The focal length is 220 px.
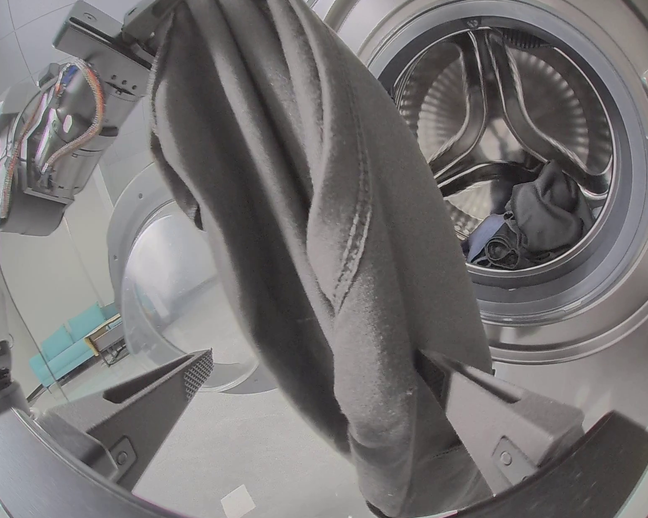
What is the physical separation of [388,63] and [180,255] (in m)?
0.35

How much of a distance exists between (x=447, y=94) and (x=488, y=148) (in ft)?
0.44

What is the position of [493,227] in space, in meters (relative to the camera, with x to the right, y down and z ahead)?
(0.269, -0.045, 0.292)

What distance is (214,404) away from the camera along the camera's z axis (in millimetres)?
709

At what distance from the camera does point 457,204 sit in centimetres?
46.0

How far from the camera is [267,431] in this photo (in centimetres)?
52.6

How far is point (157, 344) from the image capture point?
32.3 centimetres

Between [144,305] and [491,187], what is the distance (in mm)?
703

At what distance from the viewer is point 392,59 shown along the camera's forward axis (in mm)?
152

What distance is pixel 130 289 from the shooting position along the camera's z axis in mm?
277

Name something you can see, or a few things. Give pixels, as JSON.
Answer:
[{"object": "cloth", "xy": [301, 199]}]

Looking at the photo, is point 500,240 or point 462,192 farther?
point 462,192

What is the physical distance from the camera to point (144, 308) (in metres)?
0.30

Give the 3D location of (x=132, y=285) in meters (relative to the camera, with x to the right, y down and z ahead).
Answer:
(-0.310, 0.048, 0.277)

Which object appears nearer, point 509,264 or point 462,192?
point 509,264

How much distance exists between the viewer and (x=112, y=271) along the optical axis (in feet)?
0.95

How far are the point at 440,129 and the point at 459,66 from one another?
0.457 ft

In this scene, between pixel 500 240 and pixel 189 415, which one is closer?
pixel 500 240
